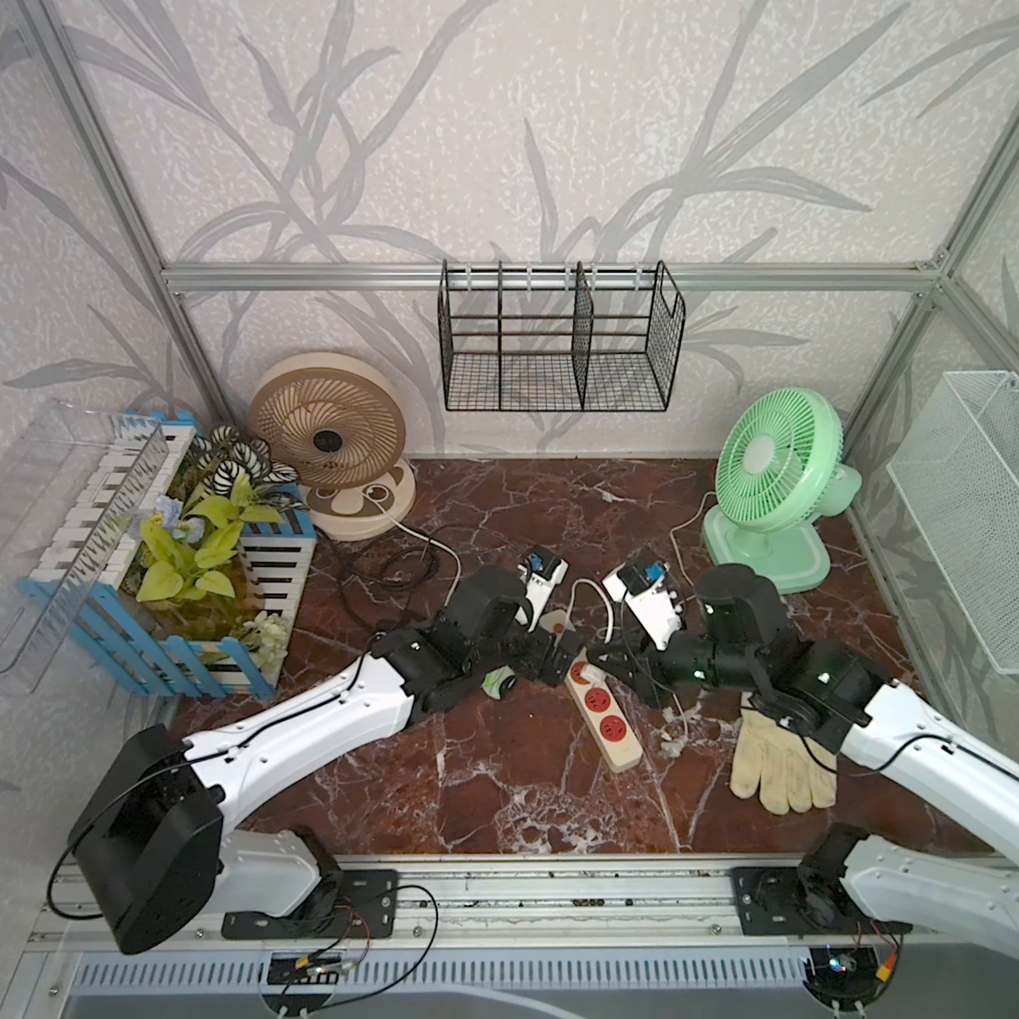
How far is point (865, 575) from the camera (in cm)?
106.3
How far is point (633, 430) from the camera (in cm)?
123.2
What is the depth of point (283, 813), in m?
0.820
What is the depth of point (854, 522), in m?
1.177
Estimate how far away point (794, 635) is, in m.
0.567
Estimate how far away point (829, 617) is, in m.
1.010
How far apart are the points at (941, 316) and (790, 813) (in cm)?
79.8
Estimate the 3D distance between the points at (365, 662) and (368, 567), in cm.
52.2
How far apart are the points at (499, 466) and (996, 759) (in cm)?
89.8
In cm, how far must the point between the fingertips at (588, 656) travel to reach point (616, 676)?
4.3
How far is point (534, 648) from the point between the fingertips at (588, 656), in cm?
6.3
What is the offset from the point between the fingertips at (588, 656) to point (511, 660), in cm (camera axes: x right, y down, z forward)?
-8.8, 0.0, -1.8
